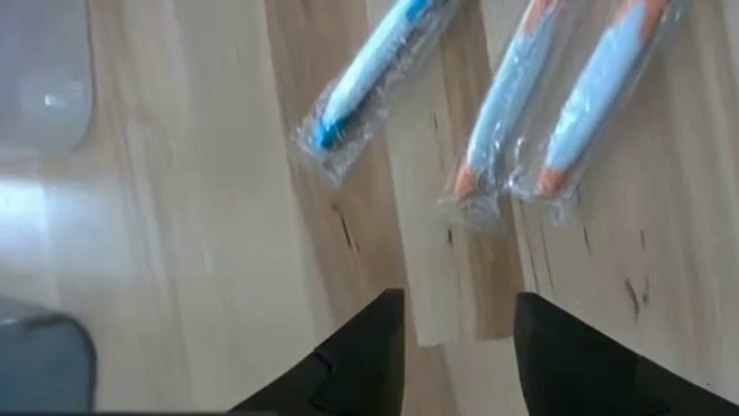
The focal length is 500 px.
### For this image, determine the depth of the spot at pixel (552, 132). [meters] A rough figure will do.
Somewhere near 0.17 meters.

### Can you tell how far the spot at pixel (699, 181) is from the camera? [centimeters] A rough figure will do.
I'd estimate 16 centimeters.

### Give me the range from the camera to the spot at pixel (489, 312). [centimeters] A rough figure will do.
Depth: 18 centimeters.

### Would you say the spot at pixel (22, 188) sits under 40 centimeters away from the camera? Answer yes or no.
yes

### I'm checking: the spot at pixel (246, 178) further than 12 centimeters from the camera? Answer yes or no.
yes

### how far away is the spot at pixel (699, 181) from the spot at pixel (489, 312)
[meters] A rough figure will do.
It's about 0.09 meters.

